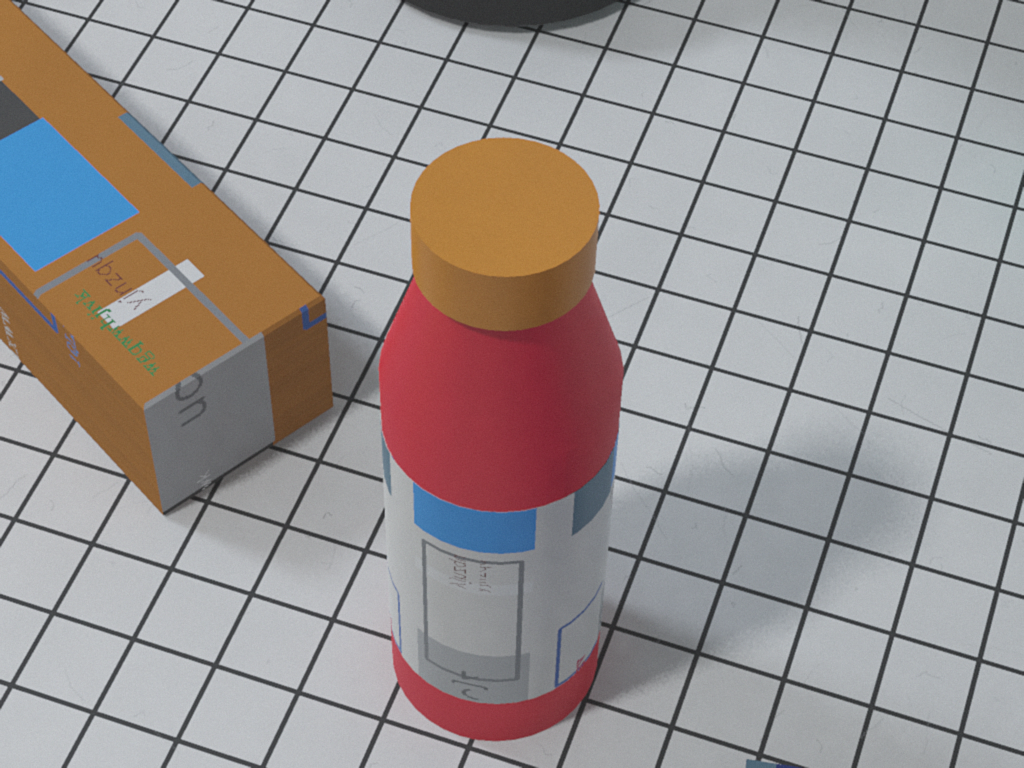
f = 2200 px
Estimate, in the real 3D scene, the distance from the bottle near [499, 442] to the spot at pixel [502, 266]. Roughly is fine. 4 cm
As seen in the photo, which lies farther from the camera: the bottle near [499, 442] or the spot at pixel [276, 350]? The spot at pixel [276, 350]
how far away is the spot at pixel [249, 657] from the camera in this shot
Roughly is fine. 45 cm
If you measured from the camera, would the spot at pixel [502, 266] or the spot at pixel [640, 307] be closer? The spot at pixel [502, 266]
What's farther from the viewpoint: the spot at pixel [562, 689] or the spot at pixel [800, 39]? The spot at pixel [800, 39]
